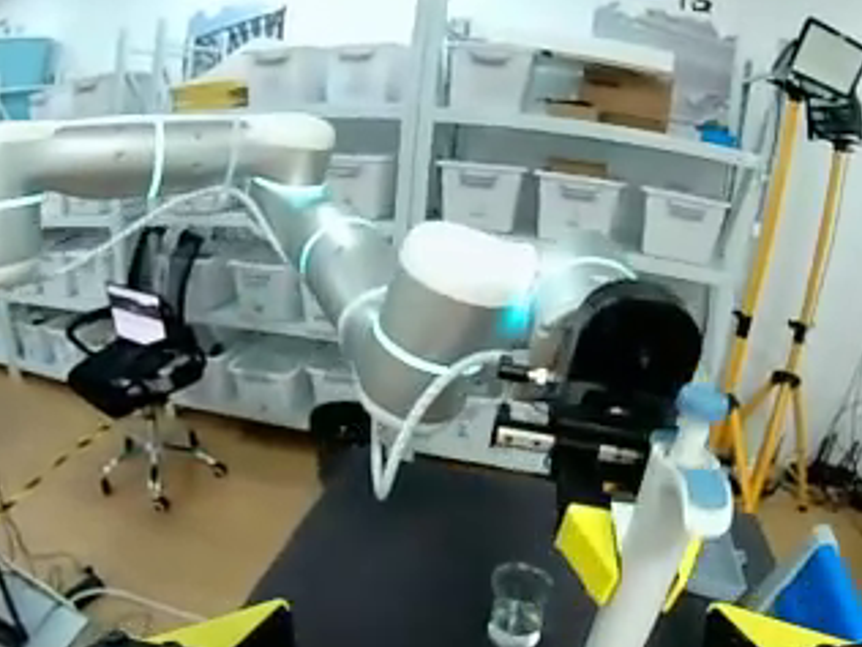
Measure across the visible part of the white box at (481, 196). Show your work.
True size ~ 24.7 cm
Opposite edges: (443, 192), (516, 200)
Apparent size = sqrt((516 - 443)**2 + (200 - 192)**2) = 73 px
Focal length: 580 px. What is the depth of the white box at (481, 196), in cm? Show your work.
Distance = focal length * true size / apparent size = 580 * 24.7 / 73 = 196.2 cm
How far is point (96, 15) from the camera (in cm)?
208.7
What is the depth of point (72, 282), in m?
2.229
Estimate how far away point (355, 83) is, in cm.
175.7
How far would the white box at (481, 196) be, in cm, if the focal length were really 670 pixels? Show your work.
Distance = focal length * true size / apparent size = 670 * 24.7 / 73 = 226.7 cm
